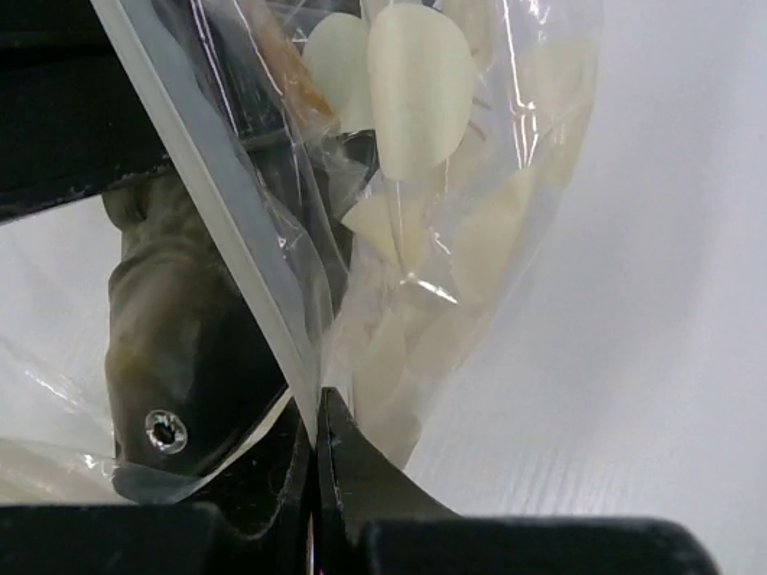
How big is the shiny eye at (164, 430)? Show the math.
True size: about 1.0 cm
Endpoints: (148, 414), (182, 448)
Apparent size = sqrt((182 - 148)^2 + (448 - 414)^2) = 48 px
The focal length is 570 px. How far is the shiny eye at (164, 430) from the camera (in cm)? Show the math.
Distance from the camera = focal length * true size / apparent size = 570 * 1.0 / 48 = 11.9 cm
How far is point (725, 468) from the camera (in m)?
0.215
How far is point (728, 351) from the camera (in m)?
0.225
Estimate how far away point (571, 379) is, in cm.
22.9
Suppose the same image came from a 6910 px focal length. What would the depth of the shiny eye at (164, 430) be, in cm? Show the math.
Distance from the camera = focal length * true size / apparent size = 6910 * 1.0 / 48 = 144.0 cm
